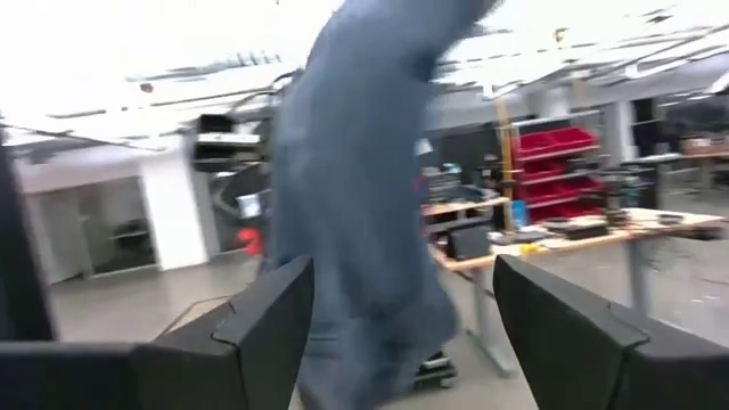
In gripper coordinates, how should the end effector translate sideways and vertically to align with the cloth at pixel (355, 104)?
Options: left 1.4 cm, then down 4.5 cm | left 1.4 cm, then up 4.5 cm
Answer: left 1.4 cm, then up 4.5 cm
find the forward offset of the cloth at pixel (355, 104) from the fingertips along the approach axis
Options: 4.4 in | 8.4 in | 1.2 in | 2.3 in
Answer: 1.2 in
